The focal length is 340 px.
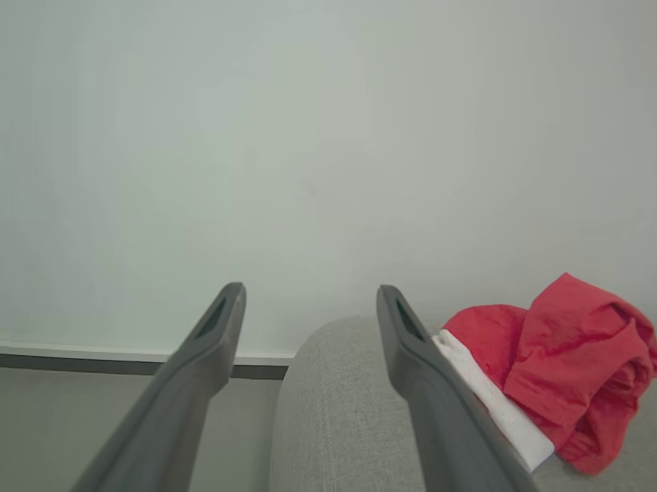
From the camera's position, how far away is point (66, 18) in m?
0.454

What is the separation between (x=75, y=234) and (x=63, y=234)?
0.069 ft

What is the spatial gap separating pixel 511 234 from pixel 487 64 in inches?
11.74

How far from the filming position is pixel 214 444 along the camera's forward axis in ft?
1.892

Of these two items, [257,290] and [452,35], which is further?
[257,290]

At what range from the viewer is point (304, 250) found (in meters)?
0.622

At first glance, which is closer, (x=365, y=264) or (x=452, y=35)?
(x=452, y=35)

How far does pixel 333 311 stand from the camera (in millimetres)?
681

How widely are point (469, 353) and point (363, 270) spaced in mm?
381

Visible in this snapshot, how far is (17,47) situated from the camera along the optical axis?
18.09 inches

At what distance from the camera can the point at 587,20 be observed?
0.511 metres

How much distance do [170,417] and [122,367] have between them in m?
0.783

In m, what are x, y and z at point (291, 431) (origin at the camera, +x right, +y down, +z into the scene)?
(-0.036, 0.181, 0.310)

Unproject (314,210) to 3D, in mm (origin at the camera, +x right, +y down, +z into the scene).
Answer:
(-26, -63, 594)

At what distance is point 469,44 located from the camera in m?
0.515

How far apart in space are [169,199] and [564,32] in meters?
0.669

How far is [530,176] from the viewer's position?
60.1 centimetres

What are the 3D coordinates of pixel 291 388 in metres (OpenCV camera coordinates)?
(-0.042, 0.161, 0.365)

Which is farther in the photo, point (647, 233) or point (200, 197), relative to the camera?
point (647, 233)

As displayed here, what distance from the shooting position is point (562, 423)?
21.7cm

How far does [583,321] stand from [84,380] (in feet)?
2.815
